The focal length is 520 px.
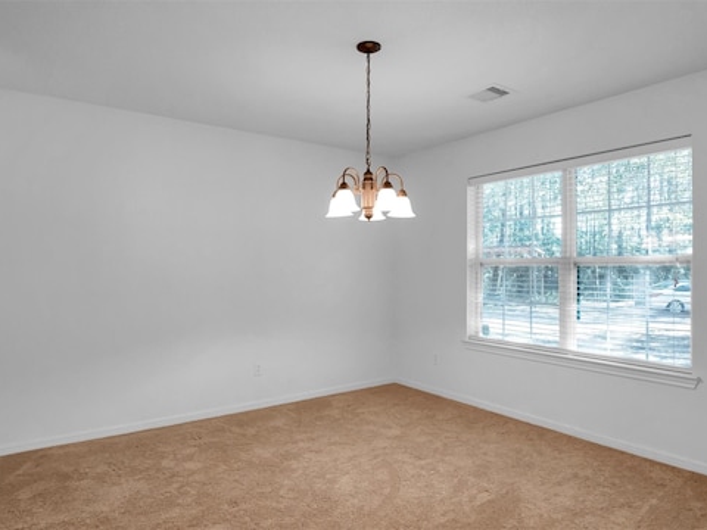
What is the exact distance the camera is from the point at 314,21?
107 inches

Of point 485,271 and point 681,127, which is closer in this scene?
point 681,127

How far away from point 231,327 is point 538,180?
2.98 metres

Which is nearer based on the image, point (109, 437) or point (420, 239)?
point (109, 437)

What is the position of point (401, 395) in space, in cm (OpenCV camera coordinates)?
(49, 132, 528)

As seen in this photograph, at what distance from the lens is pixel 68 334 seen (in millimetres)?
4021

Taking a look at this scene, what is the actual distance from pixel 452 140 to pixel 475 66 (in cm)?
183

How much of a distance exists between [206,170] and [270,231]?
31.7 inches

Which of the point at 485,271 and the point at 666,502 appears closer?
the point at 666,502

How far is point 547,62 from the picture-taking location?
10.4ft

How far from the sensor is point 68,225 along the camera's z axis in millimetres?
4023

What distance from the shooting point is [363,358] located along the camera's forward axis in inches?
222

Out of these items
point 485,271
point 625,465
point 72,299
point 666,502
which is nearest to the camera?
point 666,502

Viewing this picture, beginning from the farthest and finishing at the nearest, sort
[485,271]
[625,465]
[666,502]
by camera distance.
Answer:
[485,271] → [625,465] → [666,502]

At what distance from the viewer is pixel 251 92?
380 cm

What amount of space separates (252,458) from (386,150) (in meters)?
3.39

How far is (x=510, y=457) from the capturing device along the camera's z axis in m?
3.56

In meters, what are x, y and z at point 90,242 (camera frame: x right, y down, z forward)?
(-2.02, -0.18, 4.11)

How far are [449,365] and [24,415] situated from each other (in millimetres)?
3566

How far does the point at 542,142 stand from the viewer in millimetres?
4261

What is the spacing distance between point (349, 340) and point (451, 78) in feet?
9.83

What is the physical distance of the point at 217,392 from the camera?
468 cm

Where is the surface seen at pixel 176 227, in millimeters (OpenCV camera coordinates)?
(-1495, -317, 4490)
